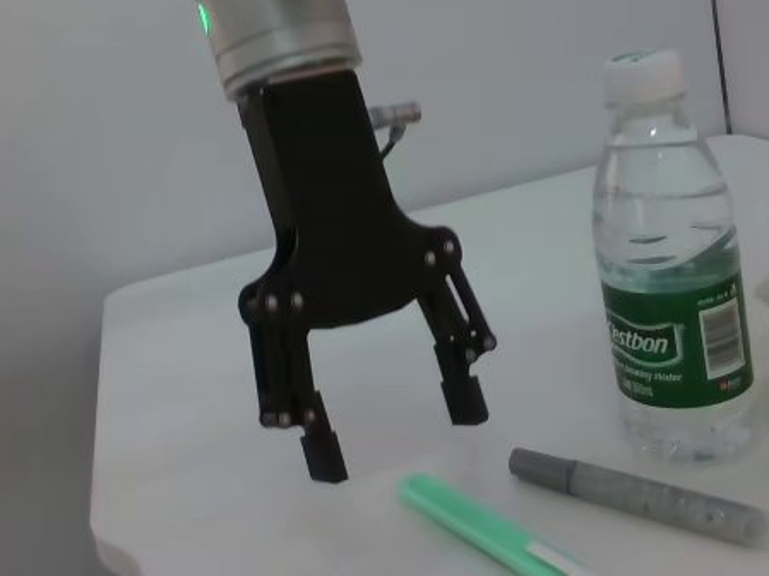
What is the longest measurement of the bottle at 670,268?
17.9 centimetres
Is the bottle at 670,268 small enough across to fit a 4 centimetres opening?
no
